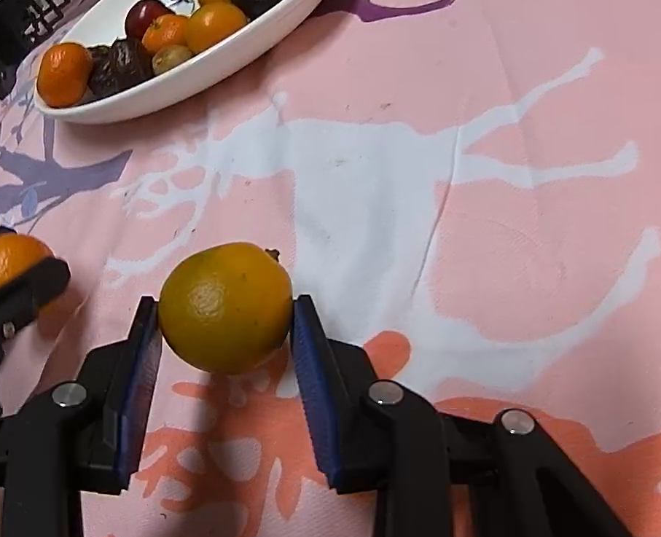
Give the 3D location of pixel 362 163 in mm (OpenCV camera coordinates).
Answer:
(13, -40, 171)

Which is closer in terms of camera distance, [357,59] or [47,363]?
[47,363]

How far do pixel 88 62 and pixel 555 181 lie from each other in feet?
0.88

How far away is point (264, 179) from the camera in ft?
0.60

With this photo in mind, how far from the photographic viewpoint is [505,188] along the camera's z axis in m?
0.14

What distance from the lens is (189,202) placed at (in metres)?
0.19

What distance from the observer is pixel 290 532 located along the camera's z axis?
0.366 feet

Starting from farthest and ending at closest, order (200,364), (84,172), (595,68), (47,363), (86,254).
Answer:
(84,172), (86,254), (47,363), (595,68), (200,364)

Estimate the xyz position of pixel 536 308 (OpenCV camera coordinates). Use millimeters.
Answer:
(61, 13, 121)

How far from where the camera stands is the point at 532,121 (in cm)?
15.0

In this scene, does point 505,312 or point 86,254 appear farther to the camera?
point 86,254

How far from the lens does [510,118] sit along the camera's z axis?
155 millimetres

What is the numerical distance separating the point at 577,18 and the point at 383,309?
6.31 inches

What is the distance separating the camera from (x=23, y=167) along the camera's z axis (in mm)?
269

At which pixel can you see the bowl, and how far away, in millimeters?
(159,100), 202 millimeters

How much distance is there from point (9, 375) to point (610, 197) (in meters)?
0.26

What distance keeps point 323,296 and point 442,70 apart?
111 millimetres

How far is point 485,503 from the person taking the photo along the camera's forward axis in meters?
0.07
